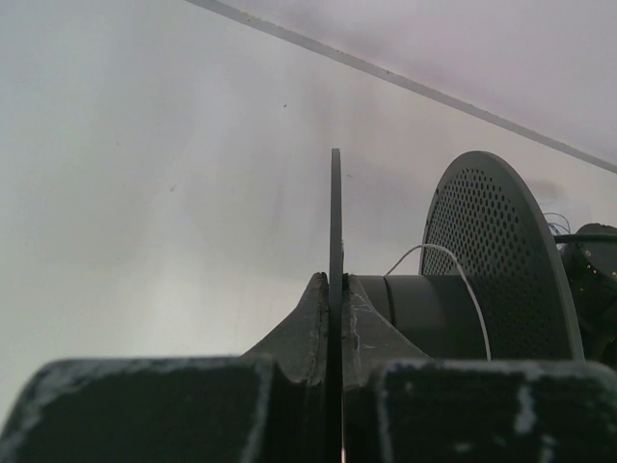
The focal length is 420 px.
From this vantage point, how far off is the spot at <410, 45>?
~59.5 cm
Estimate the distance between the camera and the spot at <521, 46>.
~56.6 cm
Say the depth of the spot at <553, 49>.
~55.9 cm
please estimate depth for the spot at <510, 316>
~14.6 cm
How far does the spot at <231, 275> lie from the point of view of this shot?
~46.0 cm
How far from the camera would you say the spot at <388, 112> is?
~61.0 cm
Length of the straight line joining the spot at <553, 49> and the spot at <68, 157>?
~63.0 cm
